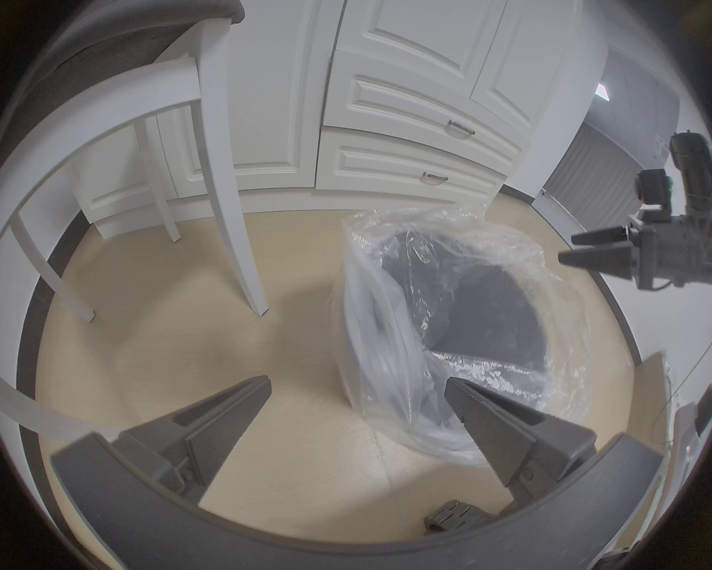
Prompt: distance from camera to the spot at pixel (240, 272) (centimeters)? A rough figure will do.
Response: That's 25 cm.

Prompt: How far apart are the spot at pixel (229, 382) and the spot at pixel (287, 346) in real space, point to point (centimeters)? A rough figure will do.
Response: Approximately 12 cm.

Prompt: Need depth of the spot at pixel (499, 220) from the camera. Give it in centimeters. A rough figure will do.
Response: 96 cm.

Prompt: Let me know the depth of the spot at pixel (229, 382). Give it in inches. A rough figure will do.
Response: The spot at pixel (229, 382) sits about 11 in away.

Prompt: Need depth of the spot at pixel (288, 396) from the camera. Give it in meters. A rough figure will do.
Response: Close to 0.28 m.

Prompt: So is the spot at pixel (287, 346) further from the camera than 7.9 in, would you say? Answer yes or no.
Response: yes

